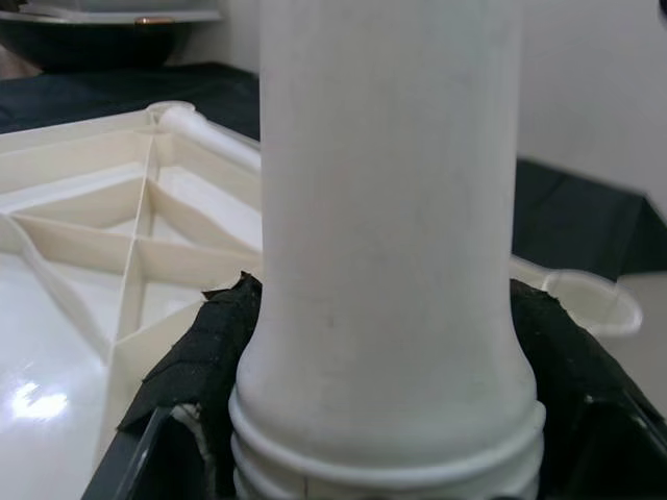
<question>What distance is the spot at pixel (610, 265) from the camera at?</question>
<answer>around 331 mm</answer>
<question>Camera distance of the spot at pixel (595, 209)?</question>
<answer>around 414 mm</answer>
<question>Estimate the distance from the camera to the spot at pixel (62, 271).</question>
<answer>around 288 mm</answer>
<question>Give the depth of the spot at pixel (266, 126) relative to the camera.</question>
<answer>around 61 mm</answer>
